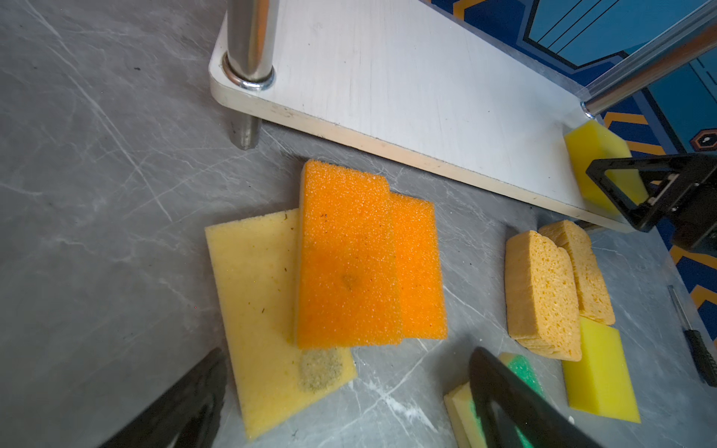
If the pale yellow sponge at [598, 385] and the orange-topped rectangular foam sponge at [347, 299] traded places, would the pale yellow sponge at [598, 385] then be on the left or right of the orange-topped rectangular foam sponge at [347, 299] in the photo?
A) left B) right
A
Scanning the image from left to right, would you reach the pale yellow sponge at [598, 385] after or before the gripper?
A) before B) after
B
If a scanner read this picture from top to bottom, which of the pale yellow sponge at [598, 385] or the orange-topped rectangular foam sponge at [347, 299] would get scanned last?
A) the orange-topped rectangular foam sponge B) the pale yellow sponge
B
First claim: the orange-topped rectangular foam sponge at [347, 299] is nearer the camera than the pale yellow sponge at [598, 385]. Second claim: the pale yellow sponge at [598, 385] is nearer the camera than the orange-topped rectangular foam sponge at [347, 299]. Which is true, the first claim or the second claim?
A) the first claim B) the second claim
A
